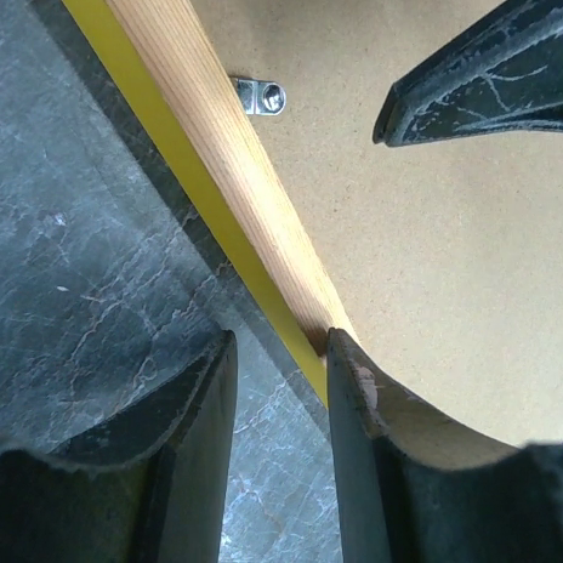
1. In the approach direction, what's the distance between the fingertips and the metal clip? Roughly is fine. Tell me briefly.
About 37 mm, forward only.
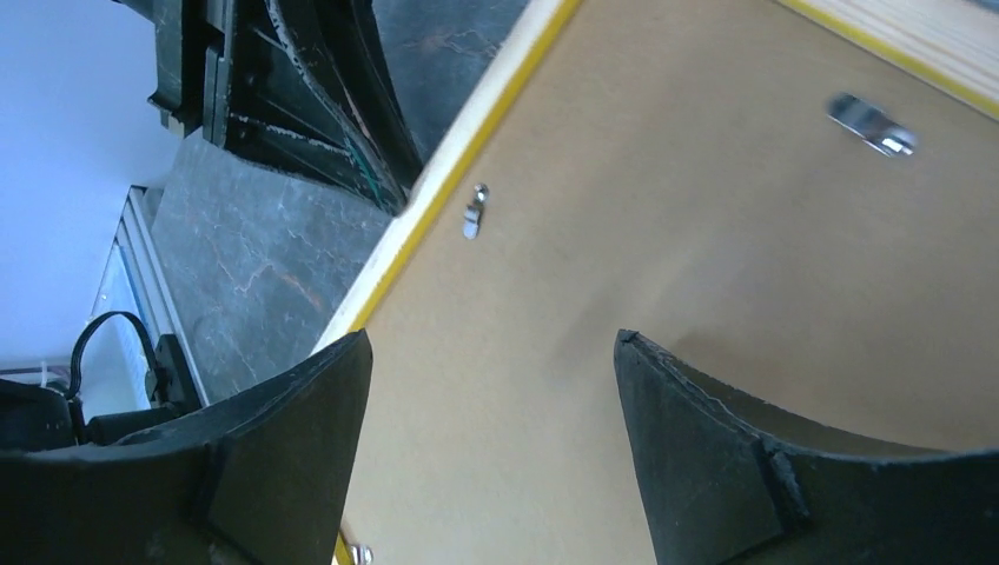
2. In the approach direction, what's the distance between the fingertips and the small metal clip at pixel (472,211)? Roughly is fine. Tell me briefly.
About 86 mm, forward only.
